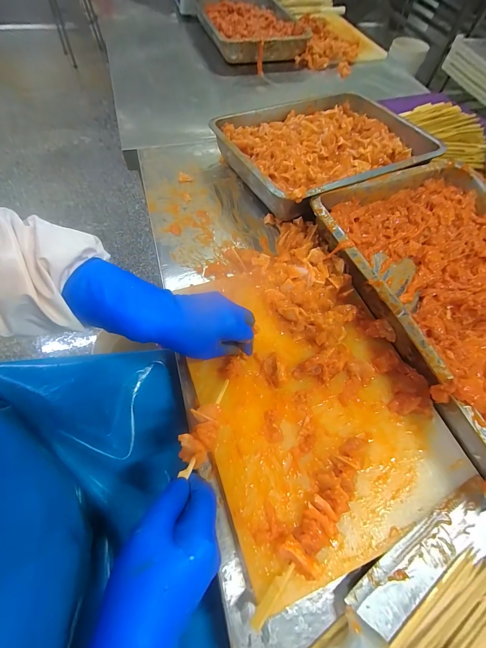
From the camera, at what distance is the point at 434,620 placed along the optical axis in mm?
262

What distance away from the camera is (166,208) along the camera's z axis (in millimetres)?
522

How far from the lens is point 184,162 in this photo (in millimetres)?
591

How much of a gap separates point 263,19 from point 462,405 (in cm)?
123.4

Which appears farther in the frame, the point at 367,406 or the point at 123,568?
the point at 367,406

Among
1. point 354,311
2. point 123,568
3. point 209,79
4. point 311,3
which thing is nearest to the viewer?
point 123,568

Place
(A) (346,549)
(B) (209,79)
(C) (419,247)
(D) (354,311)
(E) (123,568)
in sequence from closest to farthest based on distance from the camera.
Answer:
1. (E) (123,568)
2. (A) (346,549)
3. (D) (354,311)
4. (C) (419,247)
5. (B) (209,79)

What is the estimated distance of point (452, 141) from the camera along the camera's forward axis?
0.66 metres

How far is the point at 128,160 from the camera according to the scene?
625mm

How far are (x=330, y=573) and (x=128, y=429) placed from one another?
0.27 metres

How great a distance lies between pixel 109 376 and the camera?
0.39 meters

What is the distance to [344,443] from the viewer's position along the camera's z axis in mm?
329

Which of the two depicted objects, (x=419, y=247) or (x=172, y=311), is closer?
(x=172, y=311)

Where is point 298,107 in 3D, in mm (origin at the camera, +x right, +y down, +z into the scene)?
(124, -483, 624)

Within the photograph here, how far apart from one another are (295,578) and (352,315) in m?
0.31

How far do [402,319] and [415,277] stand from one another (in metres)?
0.17

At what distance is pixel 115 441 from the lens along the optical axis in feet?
1.17

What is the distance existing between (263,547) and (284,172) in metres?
0.56

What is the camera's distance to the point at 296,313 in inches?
15.25

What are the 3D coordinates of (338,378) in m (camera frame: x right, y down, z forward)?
(0.126, 0.071, 0.368)

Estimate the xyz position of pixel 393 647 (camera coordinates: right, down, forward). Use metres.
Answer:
(0.135, 0.290, 0.250)

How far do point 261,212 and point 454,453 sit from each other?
1.539ft

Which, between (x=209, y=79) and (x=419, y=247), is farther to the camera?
(x=209, y=79)
